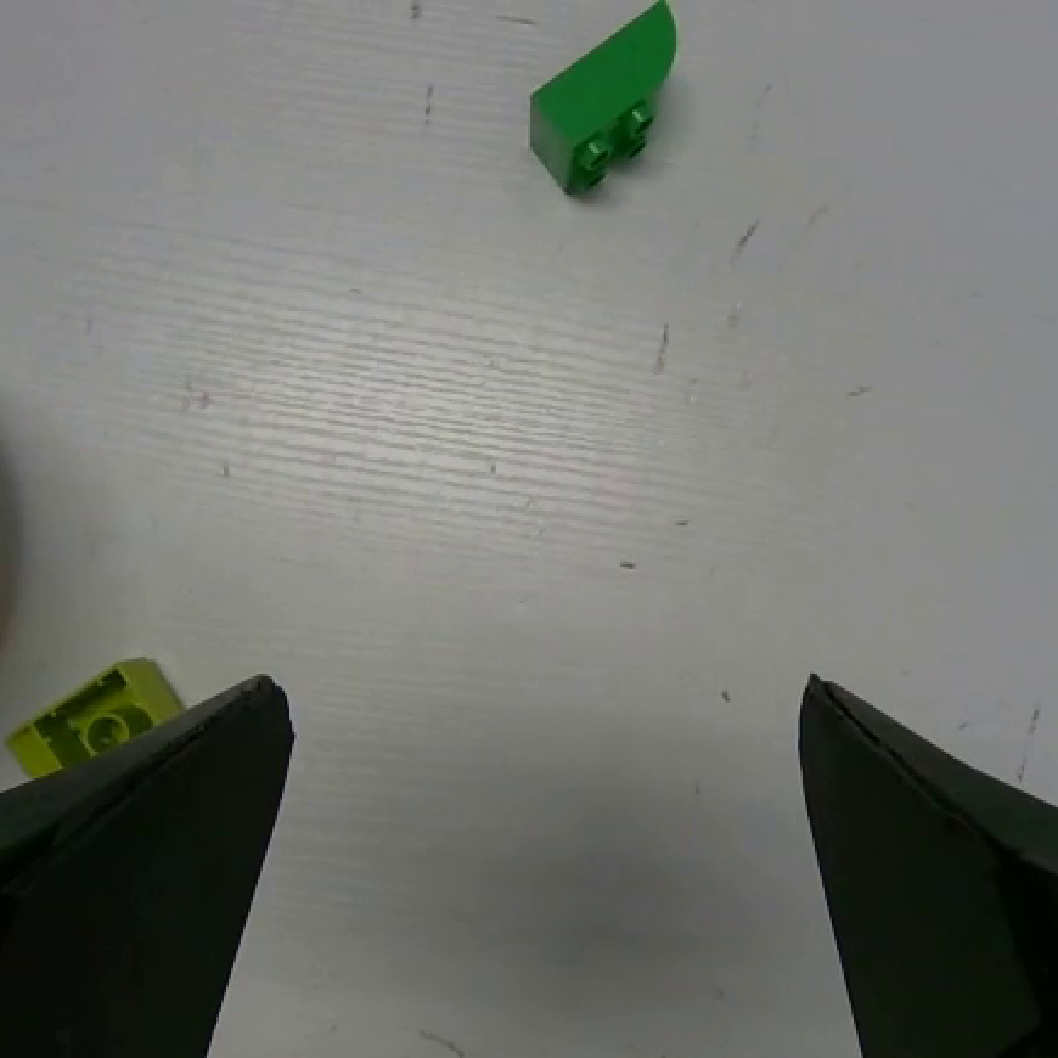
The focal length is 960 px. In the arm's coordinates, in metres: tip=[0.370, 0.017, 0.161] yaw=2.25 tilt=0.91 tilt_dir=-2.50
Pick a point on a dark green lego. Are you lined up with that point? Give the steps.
Dark green lego: at (594, 115)
Where the gripper would land, going straight down: (539, 659)
Offset right in the image ≈ 0.015 m
Offset up in the image ≈ 0.154 m
Image right, in the arm's axes = (cos(yaw), sin(yaw)) = (cos(2.25), sin(2.25)) = (-0.628, 0.778)
Image up, in the arm's axes = (-sin(yaw), cos(yaw)) = (-0.778, -0.628)
Move = offset right · image right + offset up · image up = 0.015 · (-0.628, 0.778) + 0.154 · (-0.778, -0.628) = (-0.129, -0.085) m
New position = tip + move = (0.370, 0.017) + (-0.129, -0.085) = (0.241, -0.068) m
Length of the move = √((-0.129)² + (-0.085)²) = 0.154 m
Lined up (within 0.02 m)? 0.154 ≥ 0.02, so no
